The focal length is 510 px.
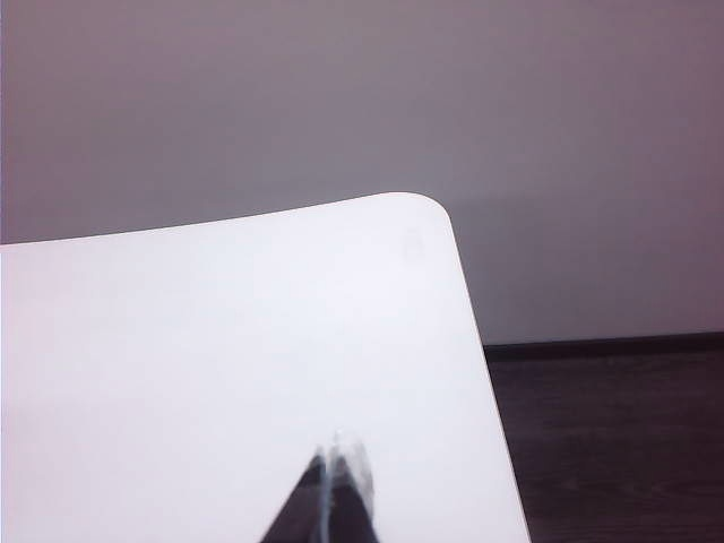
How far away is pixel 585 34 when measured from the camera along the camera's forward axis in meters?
0.683

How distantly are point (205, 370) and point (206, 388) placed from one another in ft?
0.051

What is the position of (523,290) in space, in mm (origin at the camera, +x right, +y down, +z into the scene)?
(295, 39, 983)

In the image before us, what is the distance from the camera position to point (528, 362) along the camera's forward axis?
1272mm

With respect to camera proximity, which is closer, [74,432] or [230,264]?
[74,432]

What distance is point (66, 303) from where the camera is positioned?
0.407 meters

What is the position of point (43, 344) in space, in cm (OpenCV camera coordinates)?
(-23.6, 5.4, 37.5)

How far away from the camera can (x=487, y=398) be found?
306mm

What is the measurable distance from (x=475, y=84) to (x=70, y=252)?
55.1cm

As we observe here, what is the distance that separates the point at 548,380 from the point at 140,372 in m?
1.083

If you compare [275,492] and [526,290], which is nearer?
[275,492]

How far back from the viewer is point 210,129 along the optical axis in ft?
2.522

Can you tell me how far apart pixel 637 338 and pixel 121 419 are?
3.805ft

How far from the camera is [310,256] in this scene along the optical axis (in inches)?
16.63

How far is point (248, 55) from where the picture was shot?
0.699m

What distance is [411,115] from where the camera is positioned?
0.755 m

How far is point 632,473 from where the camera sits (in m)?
1.067

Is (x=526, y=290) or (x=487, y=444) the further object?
(x=526, y=290)

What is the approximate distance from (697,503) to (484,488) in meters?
1.014

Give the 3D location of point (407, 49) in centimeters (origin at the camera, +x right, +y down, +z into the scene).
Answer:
(5.3, -29.7, 69.4)

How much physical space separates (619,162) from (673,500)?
0.695 metres

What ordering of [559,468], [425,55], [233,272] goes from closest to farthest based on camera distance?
1. [233,272]
2. [425,55]
3. [559,468]

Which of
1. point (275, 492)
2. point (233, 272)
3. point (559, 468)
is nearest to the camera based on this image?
point (275, 492)
